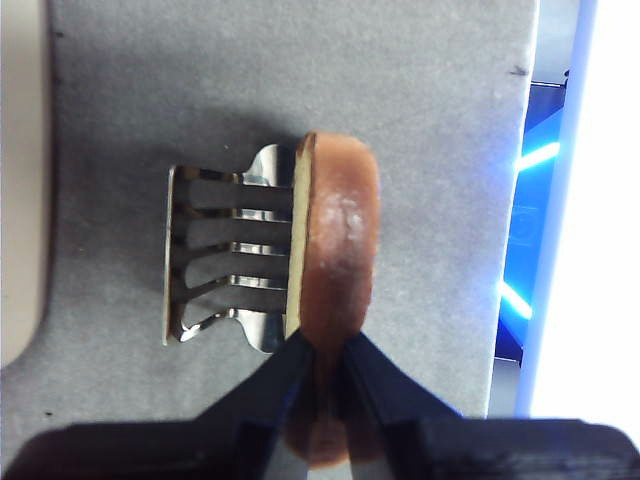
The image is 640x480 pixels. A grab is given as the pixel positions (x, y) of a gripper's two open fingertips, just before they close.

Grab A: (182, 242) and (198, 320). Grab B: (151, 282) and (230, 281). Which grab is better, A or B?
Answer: B

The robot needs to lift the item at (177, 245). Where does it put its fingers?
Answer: [[160, 264], [224, 241]]

